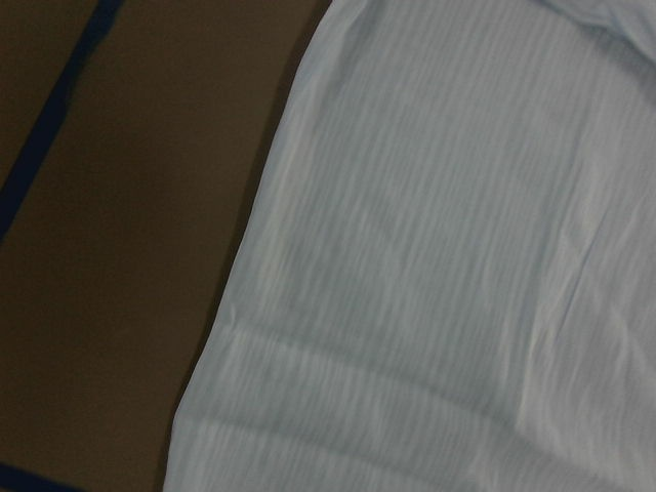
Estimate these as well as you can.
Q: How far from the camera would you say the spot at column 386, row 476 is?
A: Its depth is about 0.221m.
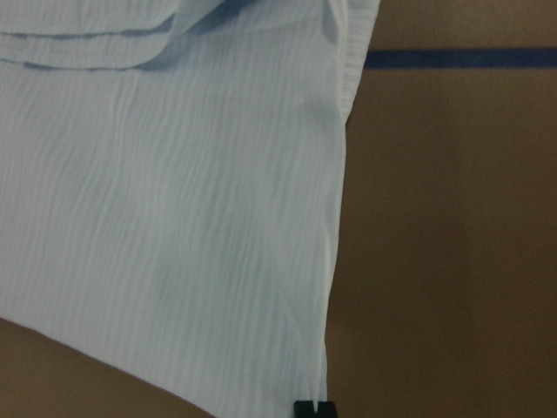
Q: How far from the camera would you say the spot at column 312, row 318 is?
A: Its depth is about 0.187m.
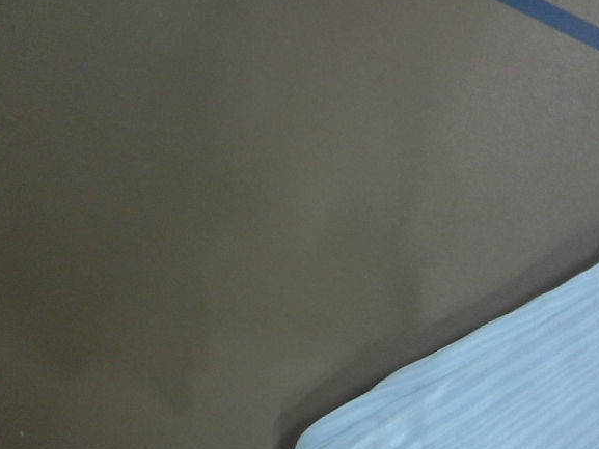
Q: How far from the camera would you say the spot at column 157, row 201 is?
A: Its depth is about 0.191m.
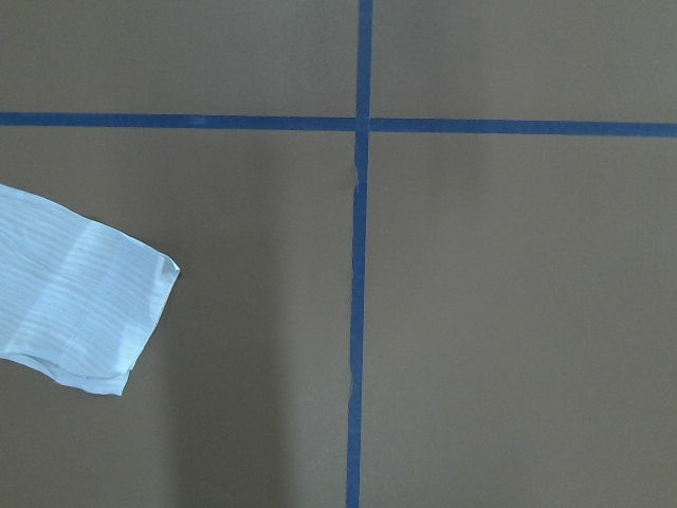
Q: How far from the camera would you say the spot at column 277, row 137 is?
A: Its depth is about 0.358m.
